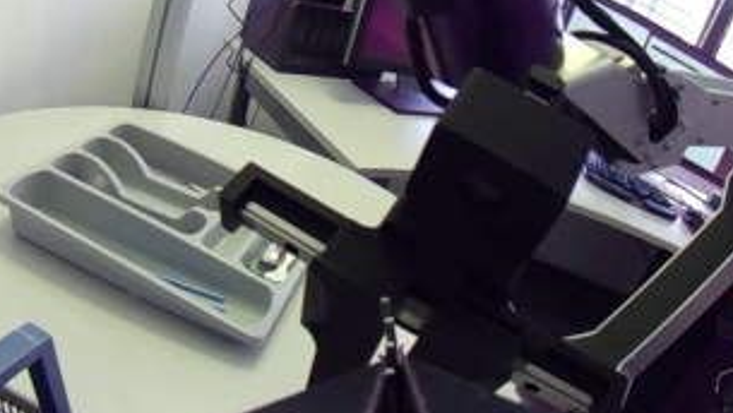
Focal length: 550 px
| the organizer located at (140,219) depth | 58.5 centimeters |
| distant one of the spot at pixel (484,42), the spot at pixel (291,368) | the spot at pixel (291,368) |
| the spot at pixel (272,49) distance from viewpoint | 137.4 centimeters |
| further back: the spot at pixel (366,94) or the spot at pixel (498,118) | the spot at pixel (366,94) |
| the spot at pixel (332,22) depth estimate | 139.0 centimeters |
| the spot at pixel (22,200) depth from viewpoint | 56.5 centimeters |
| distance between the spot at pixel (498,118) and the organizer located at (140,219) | 53.1 centimeters |
